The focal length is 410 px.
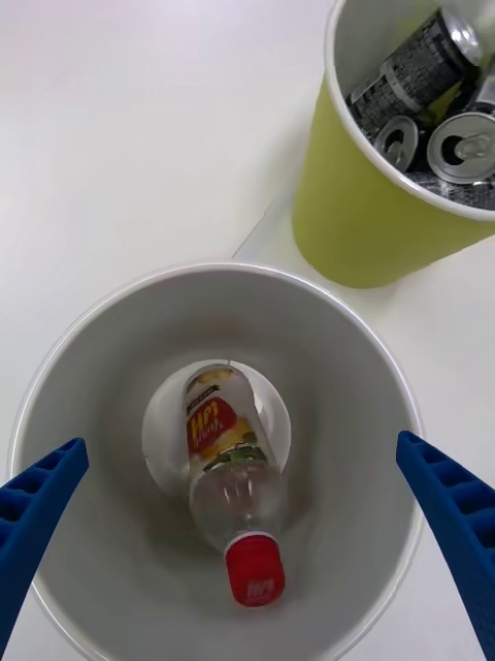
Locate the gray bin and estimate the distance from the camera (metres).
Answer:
(222, 341), 0.350 metres

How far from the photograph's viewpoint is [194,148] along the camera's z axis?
0.465 metres

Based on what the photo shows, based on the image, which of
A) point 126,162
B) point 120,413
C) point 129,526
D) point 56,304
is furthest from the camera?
point 126,162

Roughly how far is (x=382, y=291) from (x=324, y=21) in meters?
0.361

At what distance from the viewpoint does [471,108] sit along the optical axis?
0.273 meters

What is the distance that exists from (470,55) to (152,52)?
358mm

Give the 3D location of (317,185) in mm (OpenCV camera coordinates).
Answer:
(59, -121, 333)

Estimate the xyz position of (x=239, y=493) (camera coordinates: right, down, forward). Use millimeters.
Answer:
(-4, 100, 252)

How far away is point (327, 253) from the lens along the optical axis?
15.80 inches

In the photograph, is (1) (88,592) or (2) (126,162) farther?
(2) (126,162)

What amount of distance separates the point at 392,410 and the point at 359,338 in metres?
0.044

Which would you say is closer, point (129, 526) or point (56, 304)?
point (129, 526)

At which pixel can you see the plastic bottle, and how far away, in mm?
(228, 480), 256 mm

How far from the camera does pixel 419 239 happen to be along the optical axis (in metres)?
0.290

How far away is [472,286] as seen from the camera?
18.40 inches

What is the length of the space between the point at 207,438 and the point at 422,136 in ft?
0.955

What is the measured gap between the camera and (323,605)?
214 mm

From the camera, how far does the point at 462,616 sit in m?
0.405

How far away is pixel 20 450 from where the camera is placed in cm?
19.6
